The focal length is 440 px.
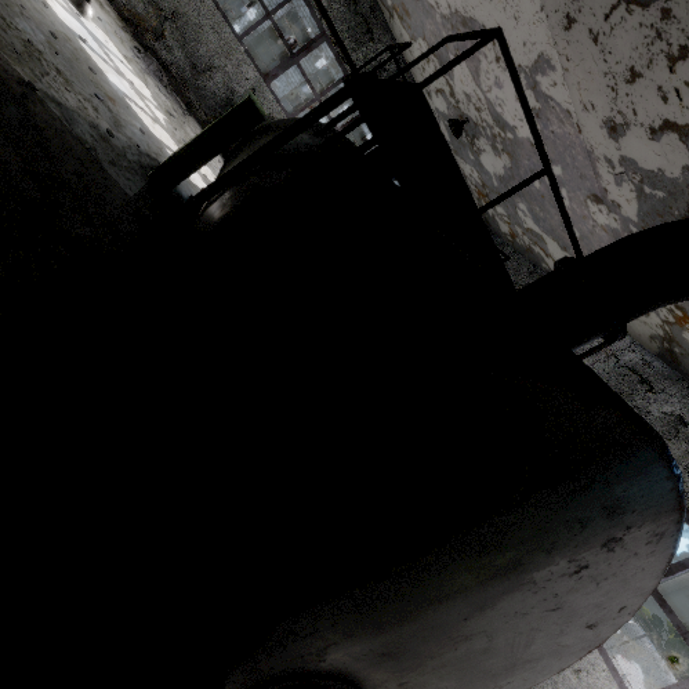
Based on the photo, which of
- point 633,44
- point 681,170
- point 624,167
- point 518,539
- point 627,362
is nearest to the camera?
point 518,539

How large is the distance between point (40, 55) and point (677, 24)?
8.86m

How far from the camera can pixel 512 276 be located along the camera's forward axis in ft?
48.6

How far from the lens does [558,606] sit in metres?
2.98

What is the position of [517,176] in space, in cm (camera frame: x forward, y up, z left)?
(1141, 443, -444)

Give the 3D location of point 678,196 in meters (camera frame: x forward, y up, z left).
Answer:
(6.36, 2.13, -4.69)

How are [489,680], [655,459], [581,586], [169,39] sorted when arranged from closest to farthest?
[655,459]
[581,586]
[489,680]
[169,39]

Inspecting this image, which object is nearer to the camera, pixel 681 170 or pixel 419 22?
pixel 681 170

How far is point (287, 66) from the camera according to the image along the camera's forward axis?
1378 cm

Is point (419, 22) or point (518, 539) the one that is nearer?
point (518, 539)

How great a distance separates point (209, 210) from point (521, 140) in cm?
806

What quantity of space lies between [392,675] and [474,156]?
13808mm

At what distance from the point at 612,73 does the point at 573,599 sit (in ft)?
21.3

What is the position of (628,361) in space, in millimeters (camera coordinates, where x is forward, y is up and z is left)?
(10631, -302, -6508)

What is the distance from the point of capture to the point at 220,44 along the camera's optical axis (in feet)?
43.0

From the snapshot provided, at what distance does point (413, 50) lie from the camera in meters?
12.9

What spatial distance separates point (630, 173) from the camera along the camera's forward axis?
23.0 ft

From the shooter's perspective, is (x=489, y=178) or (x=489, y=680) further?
(x=489, y=178)

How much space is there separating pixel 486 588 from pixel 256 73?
51.0ft

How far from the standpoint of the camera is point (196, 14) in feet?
41.3

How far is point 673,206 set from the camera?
6.60 m

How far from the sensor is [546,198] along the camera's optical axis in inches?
417

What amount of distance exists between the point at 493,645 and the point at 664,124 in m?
6.31
